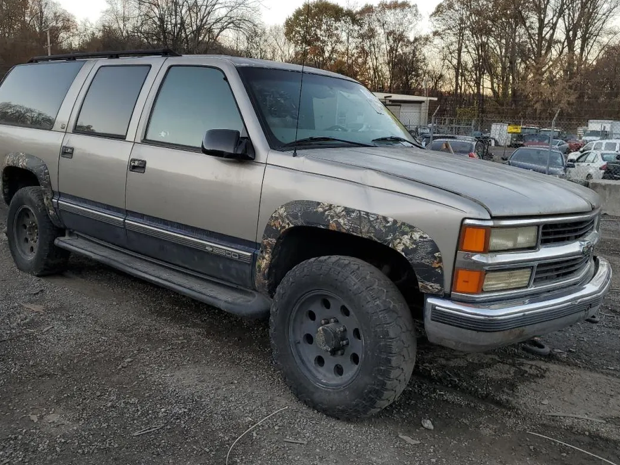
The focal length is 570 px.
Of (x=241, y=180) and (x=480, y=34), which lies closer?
(x=241, y=180)

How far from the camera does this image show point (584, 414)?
3330mm

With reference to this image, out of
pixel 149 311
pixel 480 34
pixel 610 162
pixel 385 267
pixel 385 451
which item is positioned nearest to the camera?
pixel 385 451

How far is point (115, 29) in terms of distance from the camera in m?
30.2

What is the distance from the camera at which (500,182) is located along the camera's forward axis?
307 cm

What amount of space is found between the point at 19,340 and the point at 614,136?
1025 inches

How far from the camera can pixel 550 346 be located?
432 centimetres

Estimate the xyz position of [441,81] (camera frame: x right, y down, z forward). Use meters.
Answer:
(12.31, -14.18, 54.33)

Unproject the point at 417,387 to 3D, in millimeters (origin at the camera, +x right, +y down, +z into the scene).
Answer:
(653, 944, 3544)

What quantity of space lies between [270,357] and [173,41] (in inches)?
943

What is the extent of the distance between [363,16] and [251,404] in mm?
60480

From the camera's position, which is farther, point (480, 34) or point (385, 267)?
point (480, 34)

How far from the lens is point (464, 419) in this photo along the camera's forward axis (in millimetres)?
3203

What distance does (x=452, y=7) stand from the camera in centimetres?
5269

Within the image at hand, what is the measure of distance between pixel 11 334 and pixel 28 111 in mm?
2240

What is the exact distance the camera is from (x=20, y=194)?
16.8 ft

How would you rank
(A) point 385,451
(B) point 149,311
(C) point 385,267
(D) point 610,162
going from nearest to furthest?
(A) point 385,451
(C) point 385,267
(B) point 149,311
(D) point 610,162

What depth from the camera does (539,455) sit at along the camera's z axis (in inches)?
114

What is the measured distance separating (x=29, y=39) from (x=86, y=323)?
143 feet

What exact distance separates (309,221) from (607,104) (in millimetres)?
22649

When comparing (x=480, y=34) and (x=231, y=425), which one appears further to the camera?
(x=480, y=34)

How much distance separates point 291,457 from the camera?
9.02 feet

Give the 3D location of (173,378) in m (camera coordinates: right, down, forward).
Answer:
(-0.84, 0.89, 3.48)
